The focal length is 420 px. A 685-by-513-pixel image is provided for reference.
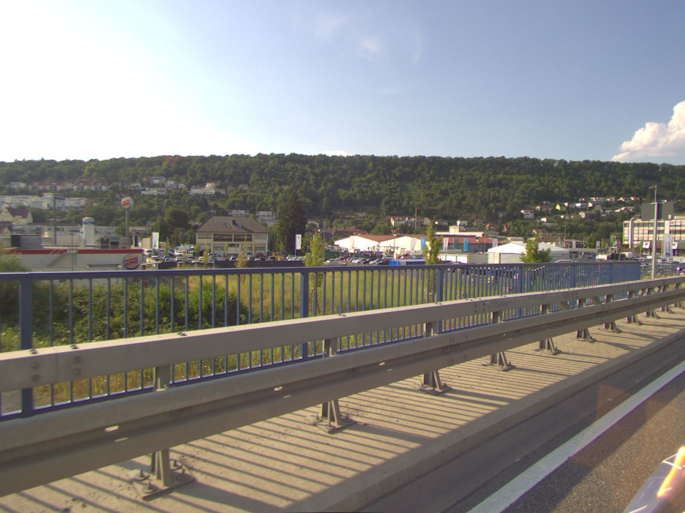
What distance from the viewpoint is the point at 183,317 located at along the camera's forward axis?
22.6m

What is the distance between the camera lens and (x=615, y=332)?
751 centimetres

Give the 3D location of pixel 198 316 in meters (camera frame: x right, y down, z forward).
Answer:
(-7.62, 3.07, 22.37)

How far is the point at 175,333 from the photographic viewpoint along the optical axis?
72.5ft

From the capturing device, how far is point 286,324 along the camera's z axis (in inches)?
830

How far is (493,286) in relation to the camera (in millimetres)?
7153

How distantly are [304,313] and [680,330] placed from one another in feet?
68.0

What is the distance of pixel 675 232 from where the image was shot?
70042 millimetres

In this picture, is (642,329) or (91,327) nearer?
(642,329)

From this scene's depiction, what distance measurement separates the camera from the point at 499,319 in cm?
731

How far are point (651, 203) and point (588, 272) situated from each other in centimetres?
711

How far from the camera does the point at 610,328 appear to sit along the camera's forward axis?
7.83 m

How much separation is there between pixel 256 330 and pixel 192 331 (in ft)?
11.2

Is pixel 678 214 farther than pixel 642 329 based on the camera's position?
Yes

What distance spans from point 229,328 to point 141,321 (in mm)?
5114

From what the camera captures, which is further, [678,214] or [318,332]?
[318,332]

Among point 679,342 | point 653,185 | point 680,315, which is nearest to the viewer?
point 679,342

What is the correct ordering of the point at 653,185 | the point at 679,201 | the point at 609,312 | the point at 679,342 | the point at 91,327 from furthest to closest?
the point at 653,185
the point at 91,327
the point at 679,201
the point at 679,342
the point at 609,312

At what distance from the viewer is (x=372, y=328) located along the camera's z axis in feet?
58.9

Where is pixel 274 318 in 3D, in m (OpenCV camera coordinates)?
(-3.63, 3.16, 22.52)

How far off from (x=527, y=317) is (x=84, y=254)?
50.3 m

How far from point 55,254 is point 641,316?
52.0 m

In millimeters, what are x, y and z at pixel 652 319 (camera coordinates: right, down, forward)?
(6521, 1271, 9080)
